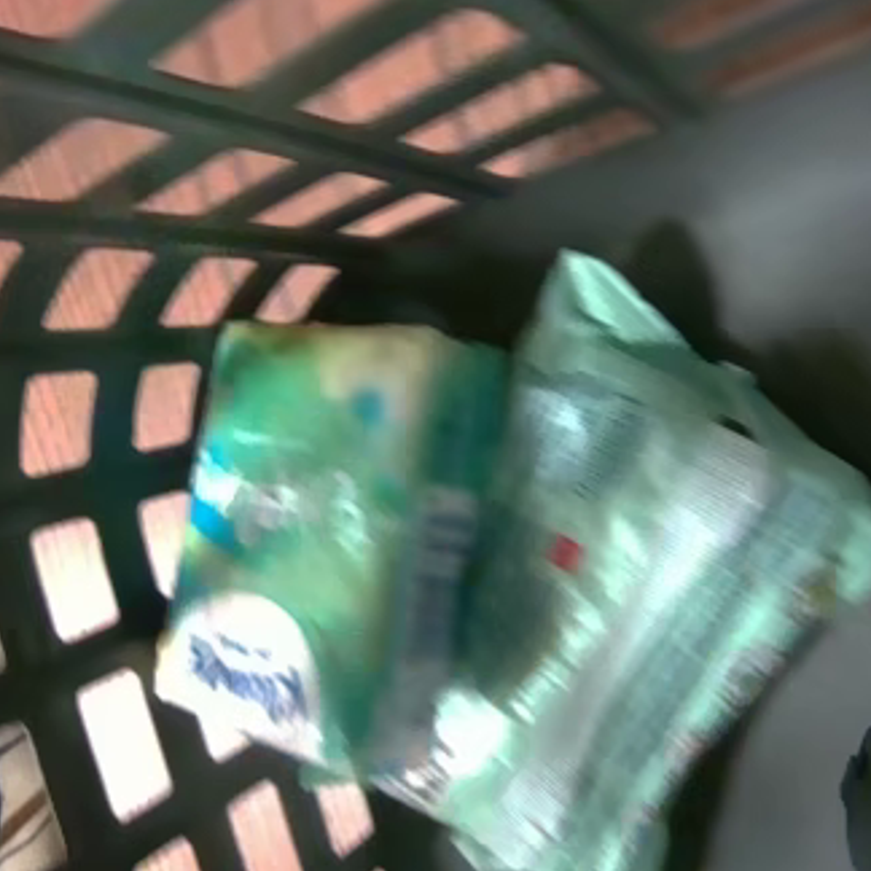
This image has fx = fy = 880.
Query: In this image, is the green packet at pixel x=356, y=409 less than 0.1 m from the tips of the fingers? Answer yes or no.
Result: Yes
